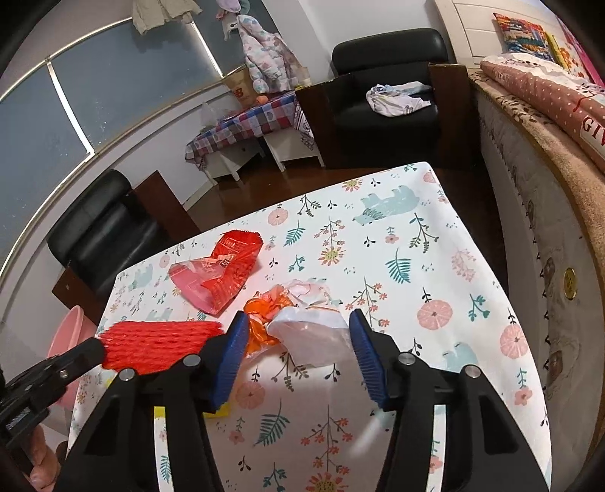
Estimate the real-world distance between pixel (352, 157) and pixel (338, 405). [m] 1.307
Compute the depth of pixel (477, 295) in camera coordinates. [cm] 11.3
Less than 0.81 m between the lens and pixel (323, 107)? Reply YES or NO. NO.
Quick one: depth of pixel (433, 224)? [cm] 16.6
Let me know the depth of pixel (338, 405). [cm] 11.1
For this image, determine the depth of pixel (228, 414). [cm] 12.6
